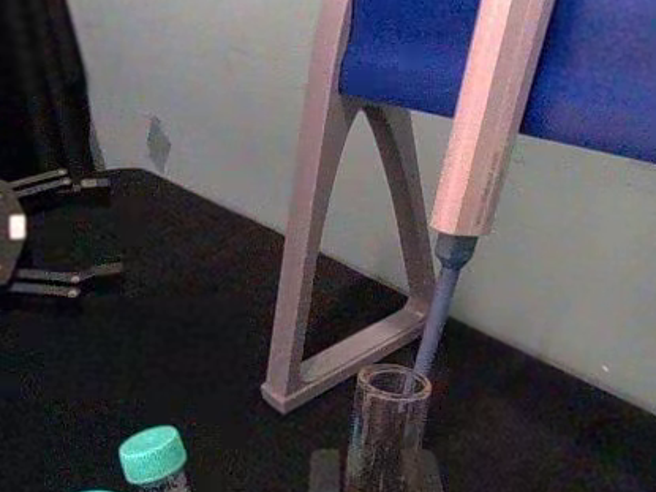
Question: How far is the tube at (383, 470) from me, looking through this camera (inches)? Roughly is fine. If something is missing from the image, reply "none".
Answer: About 5 inches from the camera.

